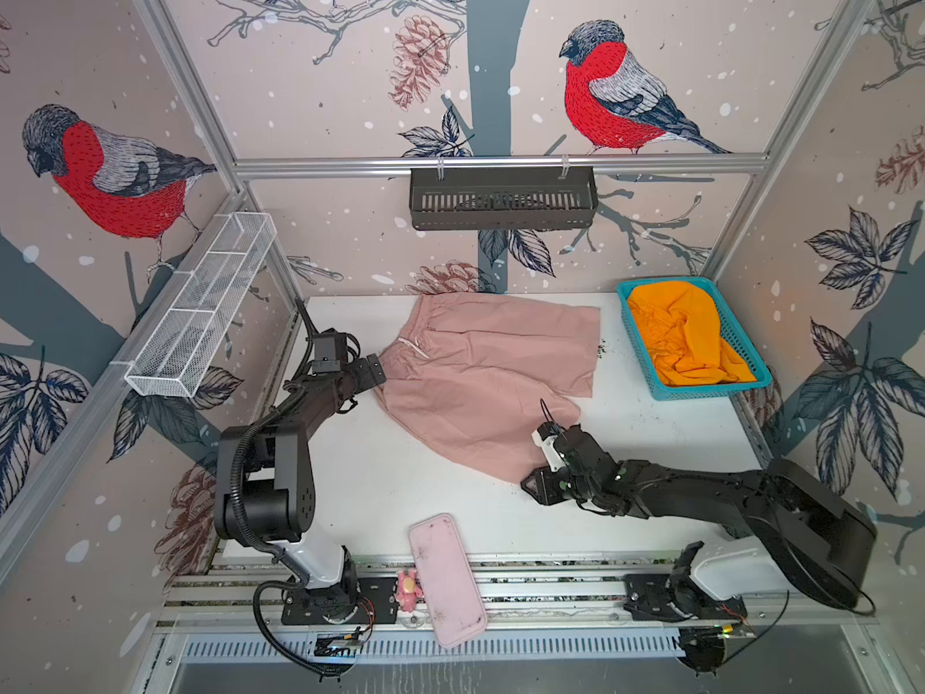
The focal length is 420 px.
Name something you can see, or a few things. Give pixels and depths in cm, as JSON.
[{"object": "teal plastic basket", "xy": [687, 342], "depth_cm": 101.9}, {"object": "pink shorts", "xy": [482, 384], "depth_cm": 102.4}, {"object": "pink tray", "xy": [452, 599], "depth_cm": 72.3}, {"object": "orange shorts", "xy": [680, 321], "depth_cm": 105.4}, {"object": "black hanging wire basket", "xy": [441, 198], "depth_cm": 95.2}, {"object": "white wire mesh shelf", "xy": [170, 361], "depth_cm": 70.6}]
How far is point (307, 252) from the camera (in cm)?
114.7
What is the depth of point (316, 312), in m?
1.207
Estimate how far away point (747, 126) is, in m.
0.897
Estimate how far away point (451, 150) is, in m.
0.953
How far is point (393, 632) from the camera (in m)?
0.723
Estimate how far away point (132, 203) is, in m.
0.707
